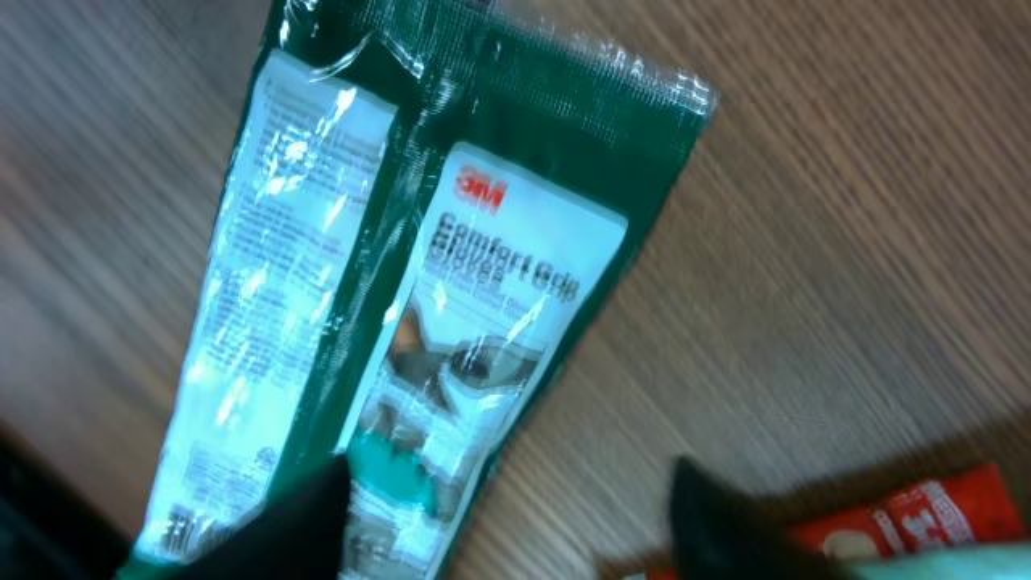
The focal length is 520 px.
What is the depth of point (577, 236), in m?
0.175
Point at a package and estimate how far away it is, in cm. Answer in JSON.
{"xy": [463, 145], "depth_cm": 17.4}
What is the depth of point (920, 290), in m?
0.158
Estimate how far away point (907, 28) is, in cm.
14.0
